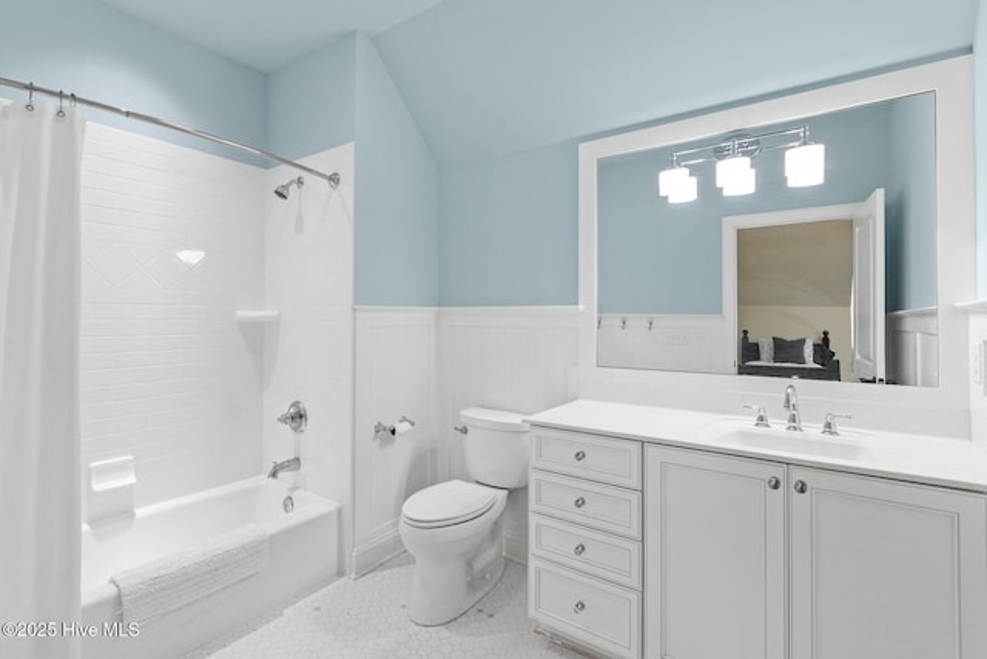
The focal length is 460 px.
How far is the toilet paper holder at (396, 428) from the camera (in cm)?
241.8
